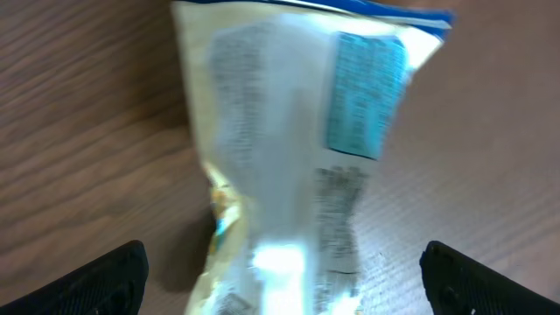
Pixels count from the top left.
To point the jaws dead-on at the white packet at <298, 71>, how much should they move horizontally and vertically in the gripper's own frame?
right: 0.8 centimetres, then up: 5.2 centimetres
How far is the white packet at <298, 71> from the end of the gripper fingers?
roughly 7.7 centimetres
